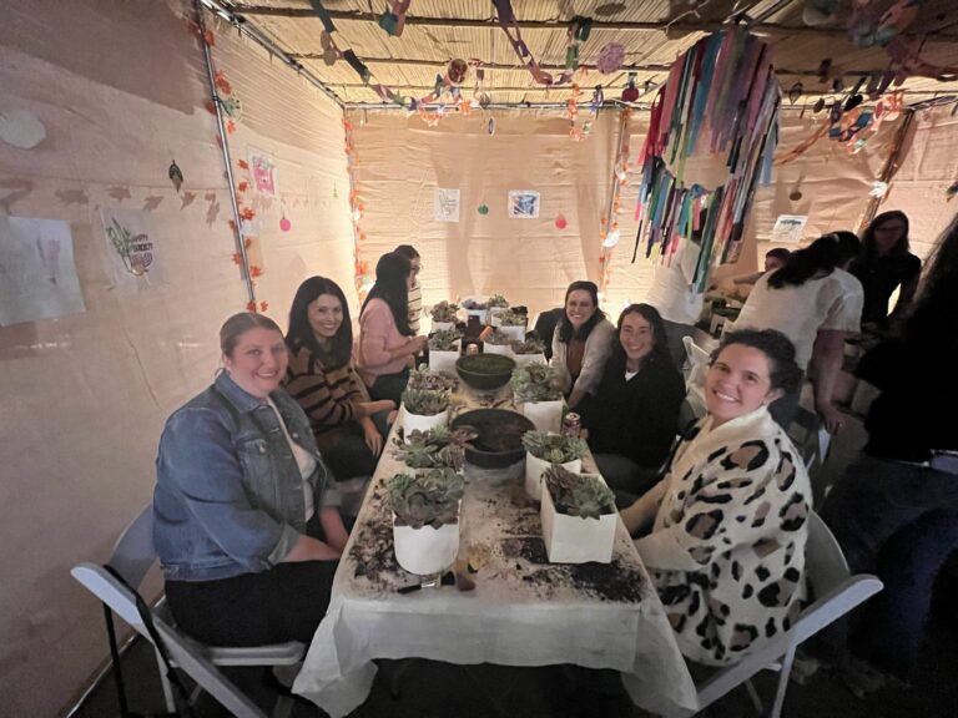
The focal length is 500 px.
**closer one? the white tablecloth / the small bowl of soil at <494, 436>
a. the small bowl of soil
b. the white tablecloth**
b. the white tablecloth

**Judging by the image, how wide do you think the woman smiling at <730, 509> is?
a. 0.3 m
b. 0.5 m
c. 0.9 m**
b. 0.5 m

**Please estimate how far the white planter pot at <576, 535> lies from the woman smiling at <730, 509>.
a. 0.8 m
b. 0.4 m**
b. 0.4 m

